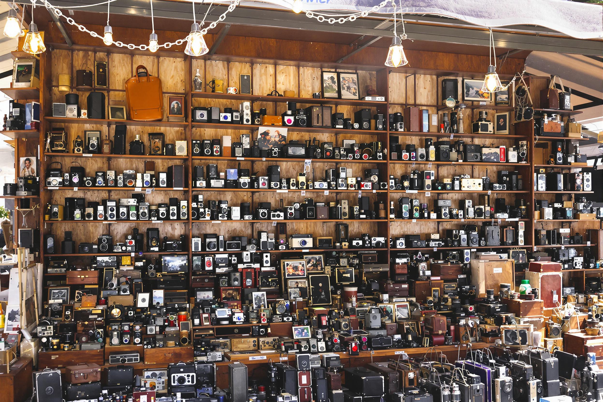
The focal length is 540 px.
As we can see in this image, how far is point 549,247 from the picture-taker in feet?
25.6

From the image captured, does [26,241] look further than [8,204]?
No

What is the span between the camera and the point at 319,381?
486cm

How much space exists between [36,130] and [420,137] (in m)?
4.88

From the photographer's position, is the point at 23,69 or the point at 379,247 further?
the point at 379,247

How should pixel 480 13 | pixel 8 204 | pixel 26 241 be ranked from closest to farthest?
1. pixel 480 13
2. pixel 26 241
3. pixel 8 204

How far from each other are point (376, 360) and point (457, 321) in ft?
3.73

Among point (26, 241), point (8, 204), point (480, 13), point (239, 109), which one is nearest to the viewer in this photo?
point (480, 13)

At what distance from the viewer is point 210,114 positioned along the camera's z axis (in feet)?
21.1

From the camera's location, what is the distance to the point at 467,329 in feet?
19.6

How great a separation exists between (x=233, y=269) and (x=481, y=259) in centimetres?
321

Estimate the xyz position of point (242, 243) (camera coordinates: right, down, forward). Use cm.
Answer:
(-72, 52, 654)

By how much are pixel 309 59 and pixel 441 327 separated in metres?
3.69

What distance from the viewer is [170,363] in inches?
202

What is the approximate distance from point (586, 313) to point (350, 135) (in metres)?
3.65

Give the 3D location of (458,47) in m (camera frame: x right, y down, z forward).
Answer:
(2.13, -2.09, 7.27)

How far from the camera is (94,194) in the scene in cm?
645

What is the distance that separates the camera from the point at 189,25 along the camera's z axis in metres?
6.25

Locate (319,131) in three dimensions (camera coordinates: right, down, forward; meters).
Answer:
(0.24, -0.90, 6.96)

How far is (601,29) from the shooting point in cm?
361

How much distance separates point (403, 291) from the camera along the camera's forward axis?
22.0ft

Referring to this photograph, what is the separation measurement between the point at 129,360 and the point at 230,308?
1.18m
